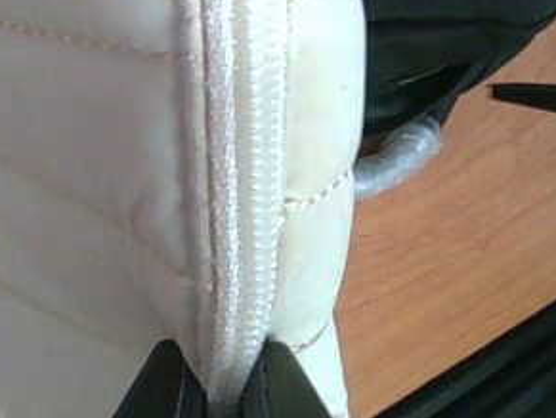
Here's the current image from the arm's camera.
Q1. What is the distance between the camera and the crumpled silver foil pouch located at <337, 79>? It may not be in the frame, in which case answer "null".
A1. null

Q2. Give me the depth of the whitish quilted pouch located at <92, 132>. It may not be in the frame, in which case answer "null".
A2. About 0.081 metres

